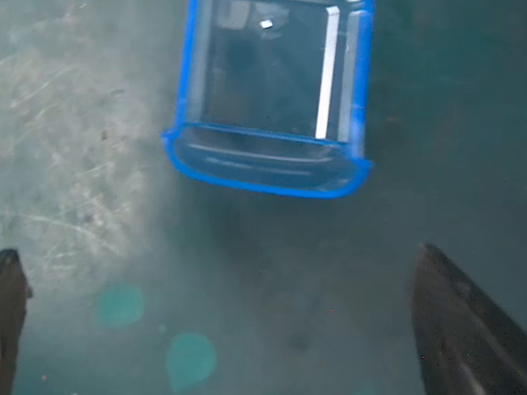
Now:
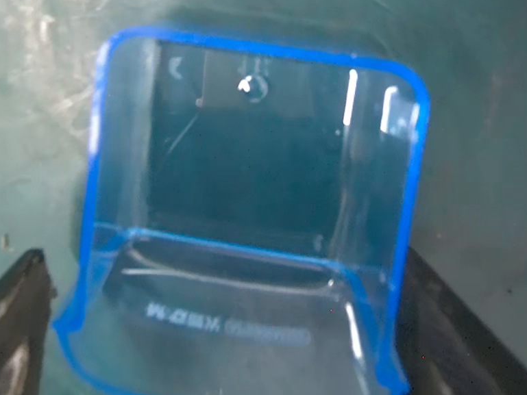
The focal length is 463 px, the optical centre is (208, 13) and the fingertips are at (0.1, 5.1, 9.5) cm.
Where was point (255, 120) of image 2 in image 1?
[273, 45]
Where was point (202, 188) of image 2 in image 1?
[239, 95]
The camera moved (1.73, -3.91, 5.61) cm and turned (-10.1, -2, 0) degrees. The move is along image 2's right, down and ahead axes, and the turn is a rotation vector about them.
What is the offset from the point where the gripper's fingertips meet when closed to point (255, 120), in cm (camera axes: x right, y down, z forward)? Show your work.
Same point in image 1: (273, 45)
Lens distortion: small
Corrected for the turn = (273, 45) rotated by (10.1, 2, 0) degrees = (290, -37)
Disparity in y = -37 - 120 = -157 px
Pixels from centre = -37 - 13 = -50 px
Depth = (focal length * move down - pixels from centre * move ahead) / disparity = (463 * (-3.91) - (-50) * 5.61) / (-157) = (-1810.33 - (-280.5)) / (-157) = -1529.83 / (-157) = 9.7 cm
Right of the camera ~ 1.0 cm
Down from the camera ~ 2.1 cm
From the fingertips = (right, down, depth) - fingertips = (1.0, 2.1, 9.7) - (0.1, 5.1, 9.5) = (0.9, -3.0, 0.2) cm
Would closing now pinch that exact spot? no
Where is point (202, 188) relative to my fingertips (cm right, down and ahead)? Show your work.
Same point in image 1: (239, 95)
Lens distortion: small
Corrected for the turn = (239, 95) rotated by (10.1, 2, 0) degrees = (255, 13)
Disparity in y = 13 - 188 = -175 px
Pixels from centre = 13 - 13 = 0 px
Depth = (focal length * move down - pixels from centre * move ahead) / disparity = (463 * (-3.91) - 0 * 5.61) / (-175) = (-1810.33 - 0) / (-175) = -1810.33 / (-175) = 10.3 cm
Right of the camera ~ -0.1 cm
Down from the camera ~ 3.6 cm
From the fingertips = (right, down, depth) - fingertips = (-0.1, 3.6, 10.3) - (0.1, 5.1, 9.5) = (-0.2, -1.5, 0.8) cm
Would closing now pinch that exact spot? maybe
